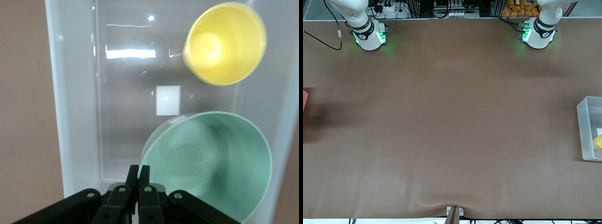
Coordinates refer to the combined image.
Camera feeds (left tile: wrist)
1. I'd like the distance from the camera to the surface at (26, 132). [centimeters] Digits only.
29.2
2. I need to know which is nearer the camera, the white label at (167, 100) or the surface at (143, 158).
surface at (143, 158)
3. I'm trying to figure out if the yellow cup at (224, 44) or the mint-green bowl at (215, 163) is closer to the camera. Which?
mint-green bowl
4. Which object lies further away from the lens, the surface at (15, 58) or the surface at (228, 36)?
surface at (15, 58)
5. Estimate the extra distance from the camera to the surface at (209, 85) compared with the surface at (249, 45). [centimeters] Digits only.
7.4
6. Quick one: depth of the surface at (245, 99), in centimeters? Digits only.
27.9
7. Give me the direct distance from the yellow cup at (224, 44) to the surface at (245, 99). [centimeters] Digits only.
9.2
